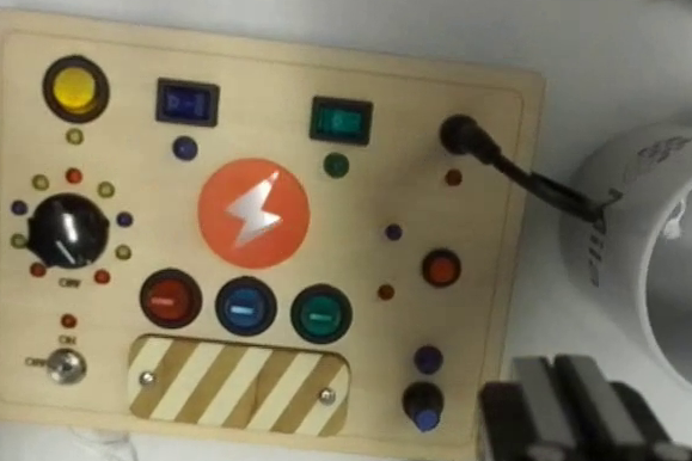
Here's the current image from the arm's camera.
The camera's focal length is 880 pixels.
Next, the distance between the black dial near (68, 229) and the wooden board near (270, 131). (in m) 0.079
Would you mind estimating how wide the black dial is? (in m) 0.026
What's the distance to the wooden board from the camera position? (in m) 0.308
